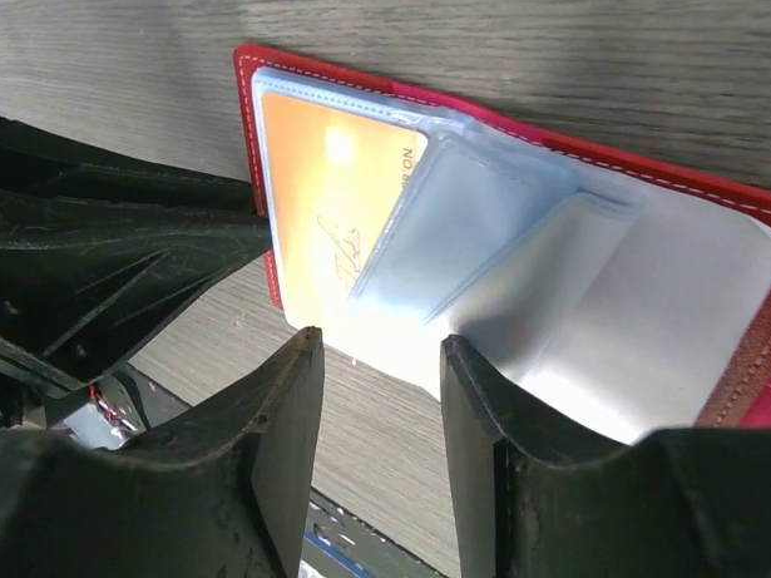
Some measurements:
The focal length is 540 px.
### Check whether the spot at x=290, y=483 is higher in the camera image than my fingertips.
Nope

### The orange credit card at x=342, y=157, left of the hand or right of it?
left

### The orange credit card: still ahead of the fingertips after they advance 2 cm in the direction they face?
Yep

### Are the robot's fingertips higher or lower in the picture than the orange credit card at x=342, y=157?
Lower

